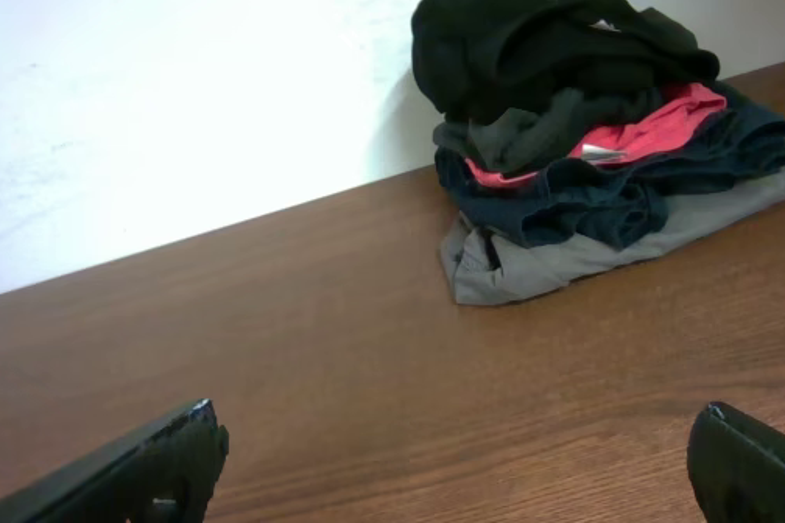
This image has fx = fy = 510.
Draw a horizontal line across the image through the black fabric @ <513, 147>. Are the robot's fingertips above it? No.
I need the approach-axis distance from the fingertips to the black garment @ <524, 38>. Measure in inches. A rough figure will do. About 14 inches.
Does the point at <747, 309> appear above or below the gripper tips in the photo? Above.
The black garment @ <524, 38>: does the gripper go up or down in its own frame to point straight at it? Up.
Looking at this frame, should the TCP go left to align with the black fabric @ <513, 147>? No.
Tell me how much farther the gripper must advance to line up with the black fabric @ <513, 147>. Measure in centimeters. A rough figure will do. About 30 centimeters.
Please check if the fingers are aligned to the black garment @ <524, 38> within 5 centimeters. No.
